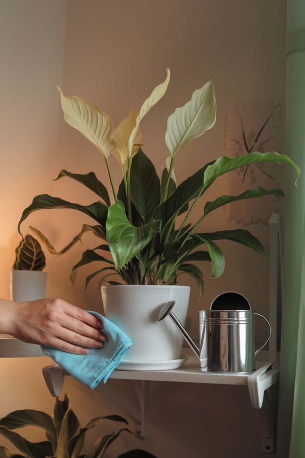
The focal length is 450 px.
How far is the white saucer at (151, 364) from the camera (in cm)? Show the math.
Edge pixels: (116, 366), (183, 363)
True size ≈ 12.4 cm
Apparent size = √((183 − 116)² + (366 − 363)²) = 67 px
Depth = focal length × true size / apparent size = 450 × 12.4 / 67 = 83.3 cm
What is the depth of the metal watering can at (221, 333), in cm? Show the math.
Edge pixels: (158, 320), (268, 321)
True size ≈ 19.6 cm
Apparent size = √((268 − 158)² + (321 − 320)²) = 110 px
Depth = focal length × true size / apparent size = 450 × 19.6 / 110 = 80.2 cm
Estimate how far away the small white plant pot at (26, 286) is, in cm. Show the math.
Edge pixels: (10, 285), (46, 285)
True size ≈ 9.9 cm
Apparent size = 46 − 10 = 36 px
Depth = focal length × true size / apparent size = 450 × 9.9 / 36 = 123.8 cm
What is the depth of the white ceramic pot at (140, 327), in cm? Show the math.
Edge pixels: (101, 299), (189, 299)
True size ≈ 16.4 cm
Apparent size = 189 − 101 = 88 px
Depth = focal length × true size / apparent size = 450 × 16.4 / 88 = 83.9 cm
